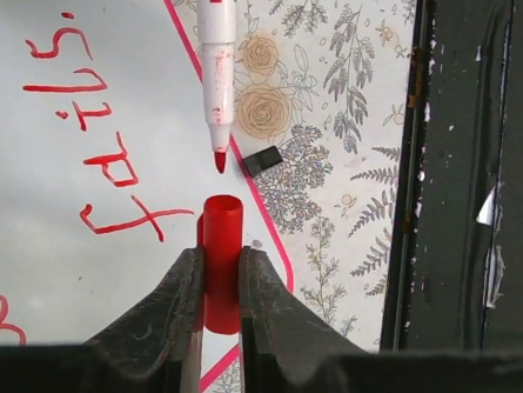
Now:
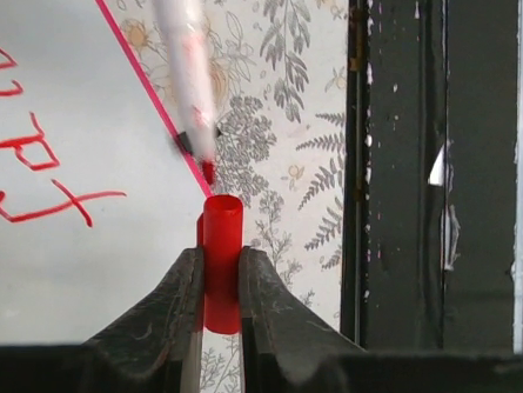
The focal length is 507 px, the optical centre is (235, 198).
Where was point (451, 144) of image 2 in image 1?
[503, 185]
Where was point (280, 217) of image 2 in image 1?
[330, 242]
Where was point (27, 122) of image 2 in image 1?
[113, 141]
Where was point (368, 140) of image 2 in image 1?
[421, 176]
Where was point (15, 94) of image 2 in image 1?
[105, 115]
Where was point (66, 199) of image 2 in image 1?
[142, 214]
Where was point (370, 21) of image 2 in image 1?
[432, 62]
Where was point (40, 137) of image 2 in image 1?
[124, 155]
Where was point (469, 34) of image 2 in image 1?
out of view
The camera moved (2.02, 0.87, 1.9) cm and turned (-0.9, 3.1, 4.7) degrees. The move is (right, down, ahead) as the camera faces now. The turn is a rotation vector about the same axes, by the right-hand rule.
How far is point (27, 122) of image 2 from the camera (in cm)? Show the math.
Same point in image 1: (113, 141)
Lens distortion: small
Corrected for the turn = (113, 141) rotated by (0.9, -3.1, -4.7) degrees = (79, 144)
Disparity in x = 79 - 27 = 52 px
Pixels from centre = 79 - 235 = -156 px
Depth = (focal length * move right - pixels from centre * move ahead) / disparity = (507 * 2.02 - (-156) * 1.9) / 52 = (1024.14 - (-296.4)) / 52 = 1320.54 / 52 = 25.4 cm
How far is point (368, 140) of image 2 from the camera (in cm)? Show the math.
Same point in image 1: (421, 176)
Lens distortion: small
Corrected for the turn = (421, 176) rotated by (0.9, -3.1, -4.7) degrees = (388, 155)
Disparity in x = 388 - 368 = 20 px
Pixels from centre = 388 - 235 = 153 px
Depth = (focal length * move right - pixels from centre * move ahead) / disparity = (507 * 2.02 - 153 * 1.9) / 20 = (1024.14 - 290.7) / 20 = 733.44 / 20 = 36.7 cm
